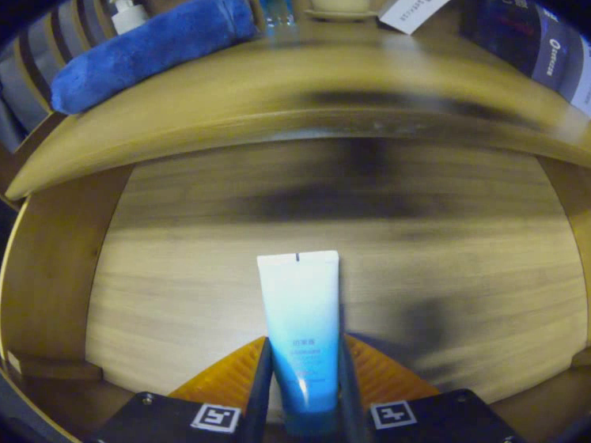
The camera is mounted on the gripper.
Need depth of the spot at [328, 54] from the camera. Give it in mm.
approximately 119 mm

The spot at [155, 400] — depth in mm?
approximately 56 mm

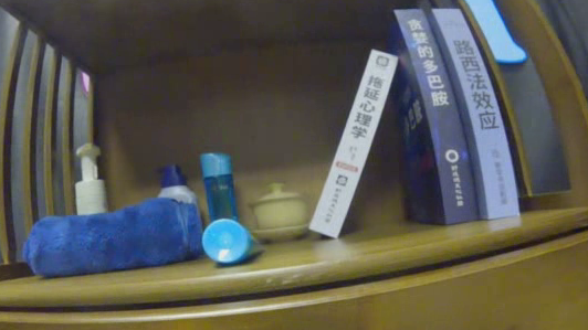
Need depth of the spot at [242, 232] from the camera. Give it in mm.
approximately 229 mm

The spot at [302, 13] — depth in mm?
approximately 511 mm

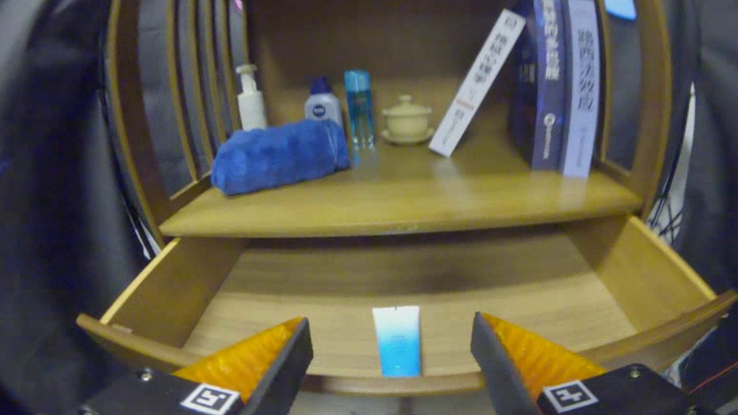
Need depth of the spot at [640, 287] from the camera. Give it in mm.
approximately 220 mm

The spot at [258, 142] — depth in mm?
approximately 363 mm

